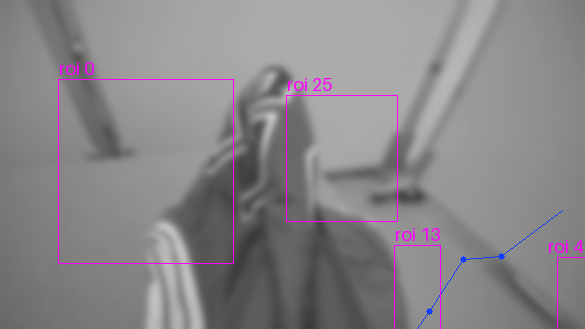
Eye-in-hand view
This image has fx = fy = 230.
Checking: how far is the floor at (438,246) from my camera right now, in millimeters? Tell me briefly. The floor at (438,246) sits 788 mm from the camera.
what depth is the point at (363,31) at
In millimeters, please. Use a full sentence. The point at (363,31) lies at roughly 597 mm from the camera.
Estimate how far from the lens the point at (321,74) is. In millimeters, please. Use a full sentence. In this image, the depth of the point at (321,74) is roughly 644 mm.
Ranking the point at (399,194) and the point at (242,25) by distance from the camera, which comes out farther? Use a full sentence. Of the point at (399,194) and the point at (242,25), the one farther from the camera is the point at (399,194).
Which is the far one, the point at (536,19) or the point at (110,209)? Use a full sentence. Seen from the camera, of the point at (536,19) and the point at (110,209) the further one is the point at (536,19).
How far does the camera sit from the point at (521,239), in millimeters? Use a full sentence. As far as I can tell, the point at (521,239) is 576 mm from the camera.
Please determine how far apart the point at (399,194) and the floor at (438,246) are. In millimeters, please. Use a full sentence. A straight line from the point at (399,194) to the floor at (438,246) would be 240 mm long.
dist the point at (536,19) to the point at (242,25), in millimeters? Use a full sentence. The vector from the point at (536,19) to the point at (242,25) has a length of 656 mm.
